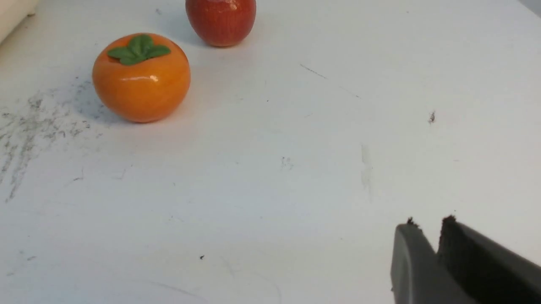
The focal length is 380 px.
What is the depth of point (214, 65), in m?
0.436
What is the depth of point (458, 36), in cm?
49.4
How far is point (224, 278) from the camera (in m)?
0.241
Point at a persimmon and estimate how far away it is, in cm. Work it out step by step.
Location: (141, 79)
Edges: (106, 46), (178, 105)
Size in pixels = √((178 - 106)² + (105 - 46)²) = 93 px
Actual size ≈ 8.1 cm
Depth = focal length × actual size / size in pixels = 380 × 8.1 / 93 = 33.1 cm
